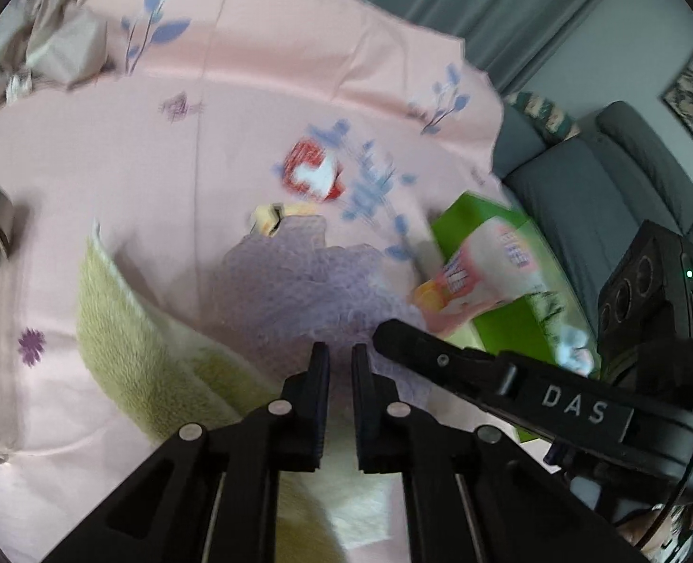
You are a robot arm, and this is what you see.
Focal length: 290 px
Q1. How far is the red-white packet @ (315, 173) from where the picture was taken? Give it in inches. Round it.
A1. 10 inches.

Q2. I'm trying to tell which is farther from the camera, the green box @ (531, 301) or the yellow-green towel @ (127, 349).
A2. The green box.

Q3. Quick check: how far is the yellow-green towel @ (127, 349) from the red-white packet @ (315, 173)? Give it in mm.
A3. 209 millimeters.

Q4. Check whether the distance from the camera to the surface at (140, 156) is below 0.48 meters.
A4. Yes.

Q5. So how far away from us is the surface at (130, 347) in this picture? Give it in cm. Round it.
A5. 11 centimeters.

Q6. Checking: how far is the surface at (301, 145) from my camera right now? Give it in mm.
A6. 265 millimeters.

